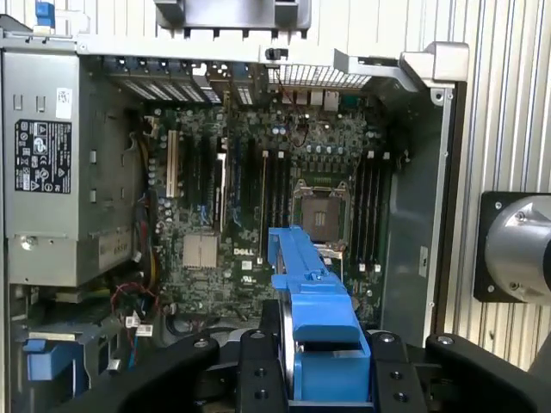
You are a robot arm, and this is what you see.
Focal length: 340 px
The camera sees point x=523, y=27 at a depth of 18.5 in.
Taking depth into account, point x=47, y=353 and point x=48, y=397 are 3.8 in apart.
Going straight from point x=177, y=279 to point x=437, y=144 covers 14.1 in.
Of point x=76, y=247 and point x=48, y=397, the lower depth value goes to point x=76, y=247.
